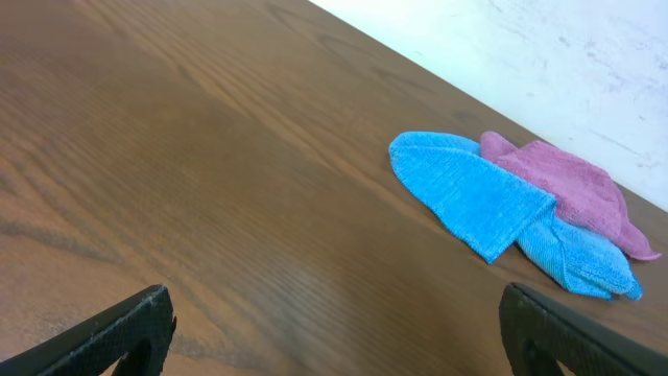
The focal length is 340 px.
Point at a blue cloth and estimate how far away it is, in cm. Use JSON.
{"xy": [493, 209], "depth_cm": 34.0}
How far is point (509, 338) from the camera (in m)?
0.091
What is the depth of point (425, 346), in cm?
24.3
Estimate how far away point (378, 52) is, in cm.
54.4
